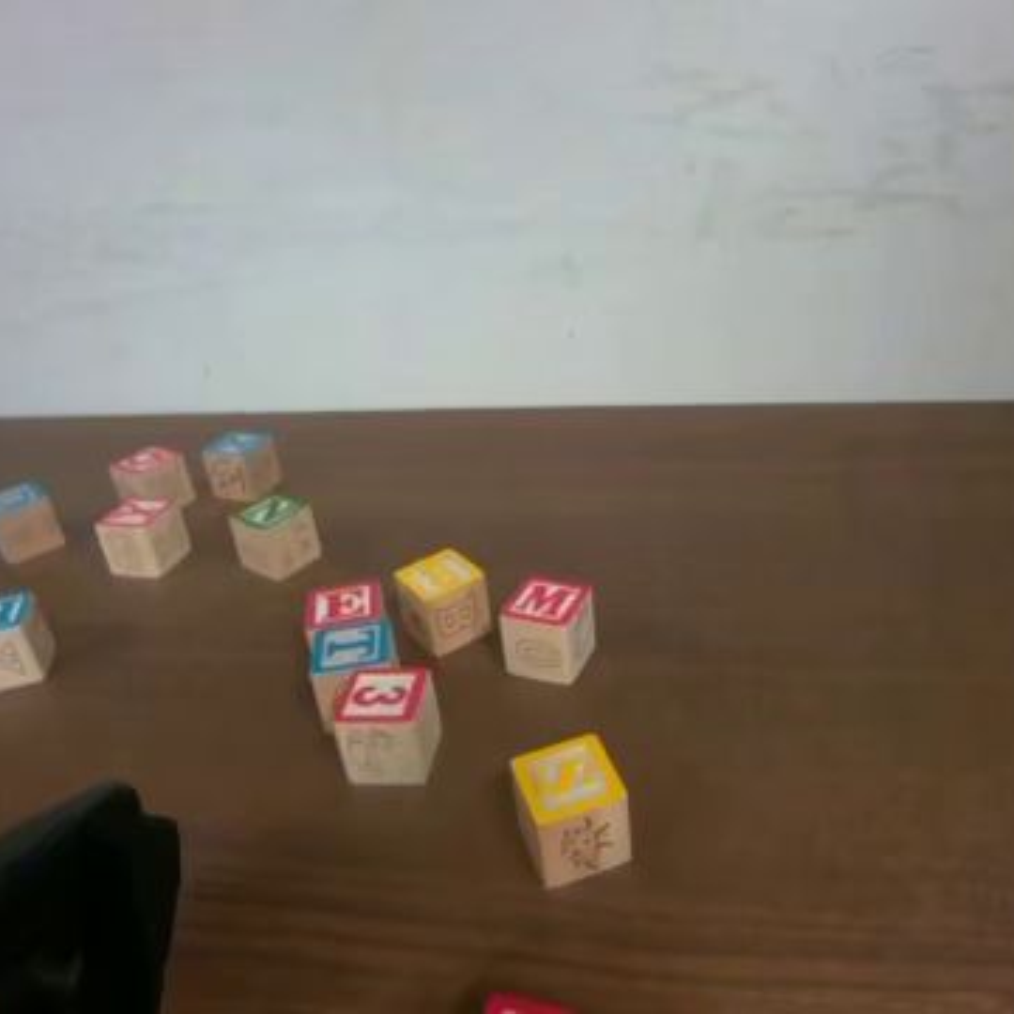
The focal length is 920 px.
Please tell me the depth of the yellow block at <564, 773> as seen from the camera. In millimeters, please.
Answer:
Around 296 mm
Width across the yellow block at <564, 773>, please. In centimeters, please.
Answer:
Around 3 cm
